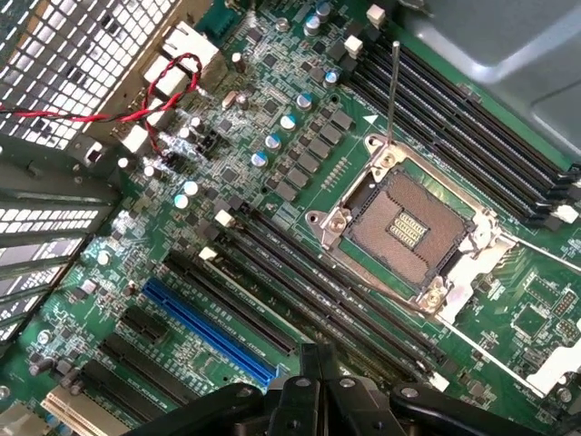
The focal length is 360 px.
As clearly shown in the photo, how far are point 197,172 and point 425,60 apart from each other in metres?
0.15

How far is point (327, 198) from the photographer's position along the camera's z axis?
0.21m

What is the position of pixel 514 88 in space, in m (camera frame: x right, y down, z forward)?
(0.122, -0.073, 0.193)

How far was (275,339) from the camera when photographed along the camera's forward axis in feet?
0.66

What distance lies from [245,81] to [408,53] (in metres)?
0.09

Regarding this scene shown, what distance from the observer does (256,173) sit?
0.21 metres

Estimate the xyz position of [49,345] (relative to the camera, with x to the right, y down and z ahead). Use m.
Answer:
(-0.143, 0.073, 0.210)

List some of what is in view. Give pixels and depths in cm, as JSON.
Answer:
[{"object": "open CPU socket", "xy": [404, 227], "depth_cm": 20.9}]

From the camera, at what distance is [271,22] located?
0.21 metres

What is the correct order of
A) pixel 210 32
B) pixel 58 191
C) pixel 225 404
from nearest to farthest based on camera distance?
pixel 225 404 → pixel 58 191 → pixel 210 32

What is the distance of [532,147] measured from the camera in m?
0.20

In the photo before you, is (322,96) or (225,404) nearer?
(225,404)

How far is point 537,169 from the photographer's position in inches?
8.17

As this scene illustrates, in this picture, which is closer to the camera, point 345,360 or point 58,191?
point 58,191

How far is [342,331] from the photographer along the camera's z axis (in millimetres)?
206

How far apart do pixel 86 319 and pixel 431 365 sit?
0.667 feet

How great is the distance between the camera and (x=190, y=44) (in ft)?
0.58

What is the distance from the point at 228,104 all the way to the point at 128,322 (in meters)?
0.14
